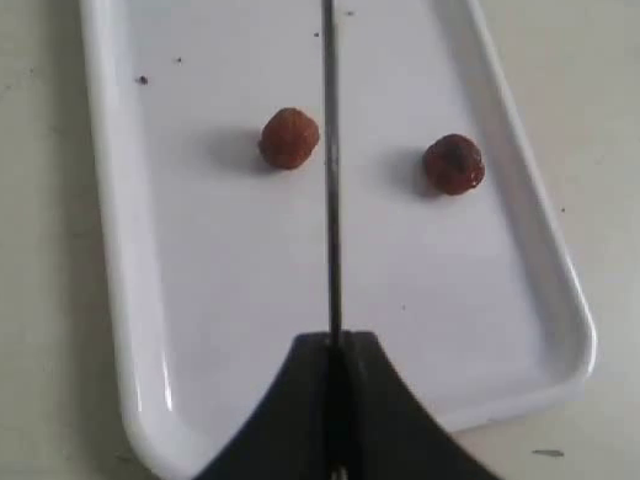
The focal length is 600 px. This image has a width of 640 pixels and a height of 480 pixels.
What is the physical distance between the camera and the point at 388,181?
0.901 feet

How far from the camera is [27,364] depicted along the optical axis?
21.4 centimetres

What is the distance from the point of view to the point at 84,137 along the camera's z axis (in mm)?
248

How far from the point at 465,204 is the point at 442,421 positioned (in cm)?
9.9

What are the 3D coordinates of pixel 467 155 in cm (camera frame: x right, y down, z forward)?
(6.4, -3.7, 26.4)

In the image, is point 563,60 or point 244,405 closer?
point 244,405

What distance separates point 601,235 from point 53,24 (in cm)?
27.1

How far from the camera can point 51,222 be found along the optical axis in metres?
0.233

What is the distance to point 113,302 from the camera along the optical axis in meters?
0.222

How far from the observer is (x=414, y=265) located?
10.36 inches

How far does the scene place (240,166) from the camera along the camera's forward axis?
0.849ft

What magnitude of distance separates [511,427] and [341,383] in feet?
0.568

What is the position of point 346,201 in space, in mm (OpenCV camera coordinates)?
(12, -17, 266)

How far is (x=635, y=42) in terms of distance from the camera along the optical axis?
0.353 metres

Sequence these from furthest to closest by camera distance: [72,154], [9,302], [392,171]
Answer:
[392,171] > [72,154] > [9,302]

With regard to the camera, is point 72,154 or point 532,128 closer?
point 72,154

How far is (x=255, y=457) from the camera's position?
76 mm

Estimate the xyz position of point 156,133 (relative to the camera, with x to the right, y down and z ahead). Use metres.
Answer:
(-0.069, -0.045, 0.255)

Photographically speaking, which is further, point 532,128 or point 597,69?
point 597,69

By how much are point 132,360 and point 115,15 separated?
15.2 centimetres

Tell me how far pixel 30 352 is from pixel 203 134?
10.8 cm

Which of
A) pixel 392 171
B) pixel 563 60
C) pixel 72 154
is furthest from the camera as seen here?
pixel 563 60

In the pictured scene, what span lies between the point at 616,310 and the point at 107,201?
0.229 m
